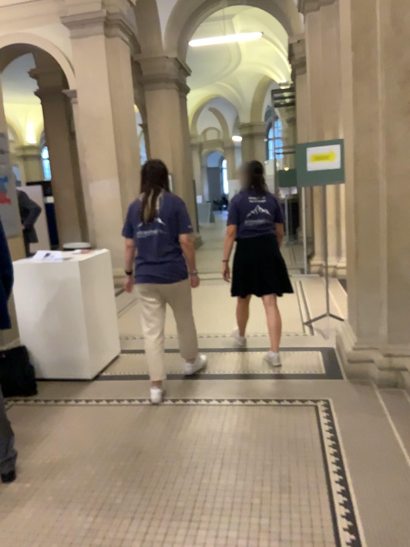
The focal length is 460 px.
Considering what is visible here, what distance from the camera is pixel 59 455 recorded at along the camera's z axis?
2.63 meters

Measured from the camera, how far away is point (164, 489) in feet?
7.42

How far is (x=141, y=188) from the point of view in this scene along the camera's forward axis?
3.31m

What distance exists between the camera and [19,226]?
166 inches

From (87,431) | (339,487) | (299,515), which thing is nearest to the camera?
(299,515)

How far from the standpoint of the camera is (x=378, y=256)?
10.7 ft

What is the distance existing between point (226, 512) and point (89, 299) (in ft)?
6.83

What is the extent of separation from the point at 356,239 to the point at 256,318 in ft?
5.94

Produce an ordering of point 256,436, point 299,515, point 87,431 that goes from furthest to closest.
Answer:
point 87,431 → point 256,436 → point 299,515

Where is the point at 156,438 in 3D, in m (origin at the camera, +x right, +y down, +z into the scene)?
(-0.29, 1.02, 2.75)

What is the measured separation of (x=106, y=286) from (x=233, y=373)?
50.0 inches

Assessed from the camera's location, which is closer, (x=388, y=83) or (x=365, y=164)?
(x=388, y=83)

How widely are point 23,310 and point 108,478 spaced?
1.80 meters

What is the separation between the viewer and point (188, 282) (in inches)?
130

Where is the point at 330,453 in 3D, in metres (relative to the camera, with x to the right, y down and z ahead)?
(0.68, 0.99, 2.45)

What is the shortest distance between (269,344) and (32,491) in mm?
2363

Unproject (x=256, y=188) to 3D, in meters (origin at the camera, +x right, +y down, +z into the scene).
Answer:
(0.42, -0.65, 3.74)

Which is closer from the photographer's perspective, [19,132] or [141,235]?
[141,235]

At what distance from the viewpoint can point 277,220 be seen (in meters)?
3.87

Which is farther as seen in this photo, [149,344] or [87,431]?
[149,344]

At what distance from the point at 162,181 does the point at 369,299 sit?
1.73m

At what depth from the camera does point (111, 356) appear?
13.1ft

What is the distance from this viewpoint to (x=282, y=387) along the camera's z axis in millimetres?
3312
